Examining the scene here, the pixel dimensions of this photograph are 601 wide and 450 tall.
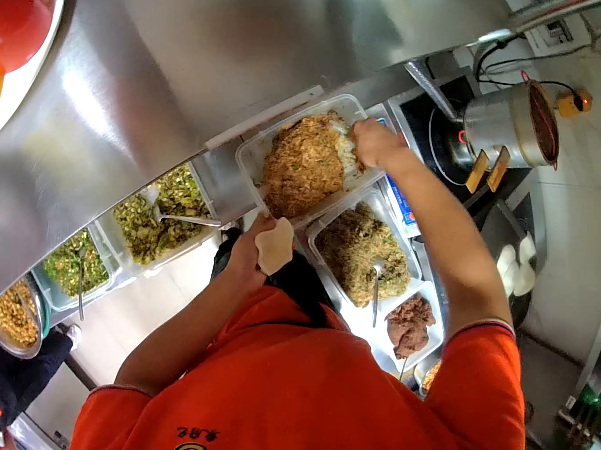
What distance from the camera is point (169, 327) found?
370 mm

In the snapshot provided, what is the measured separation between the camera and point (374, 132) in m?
0.43

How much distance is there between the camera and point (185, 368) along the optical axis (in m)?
0.33

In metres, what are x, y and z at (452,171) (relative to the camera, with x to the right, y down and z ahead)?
(0.388, -0.128, 0.609)

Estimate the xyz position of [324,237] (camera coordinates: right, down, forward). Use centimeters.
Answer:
(5.6, 2.9, 64.5)

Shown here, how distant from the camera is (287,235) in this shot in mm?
495

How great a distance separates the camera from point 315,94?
164 millimetres

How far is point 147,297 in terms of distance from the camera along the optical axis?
131.1 centimetres

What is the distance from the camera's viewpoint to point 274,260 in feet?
1.65

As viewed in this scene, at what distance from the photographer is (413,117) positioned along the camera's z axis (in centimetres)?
57.6

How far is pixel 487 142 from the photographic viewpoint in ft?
1.62
